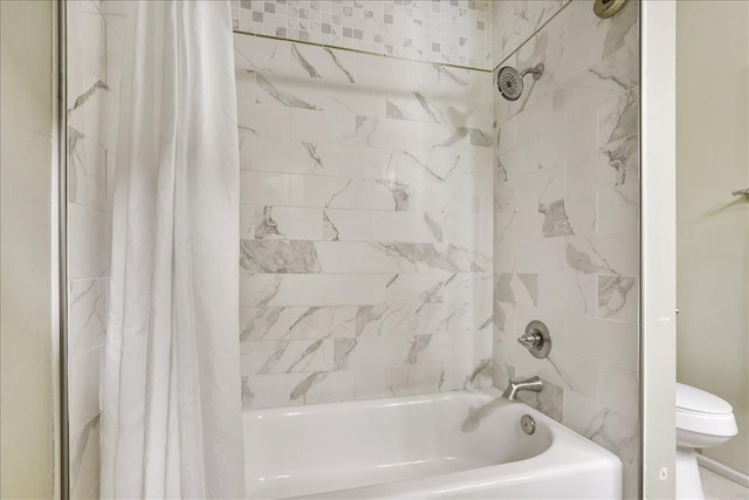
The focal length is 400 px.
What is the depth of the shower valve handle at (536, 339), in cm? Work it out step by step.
Endpoints: (525, 326), (550, 351)
Physical size ≈ 12.7 cm
Size in the image = √((550 - 525)² + (351 - 326)²) = 35 px
Depth = focal length × physical size / size in the image = 400 × 12.7 / 35 = 145.1 cm
